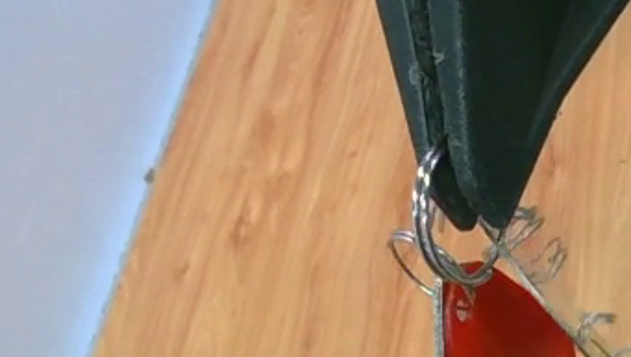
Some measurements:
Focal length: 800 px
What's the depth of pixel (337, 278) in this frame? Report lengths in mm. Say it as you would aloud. Six hundred forty-two millimetres.
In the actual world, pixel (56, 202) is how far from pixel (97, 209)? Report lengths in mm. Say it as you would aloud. Forty-two millimetres.
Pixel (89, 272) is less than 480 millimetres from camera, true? Nope.
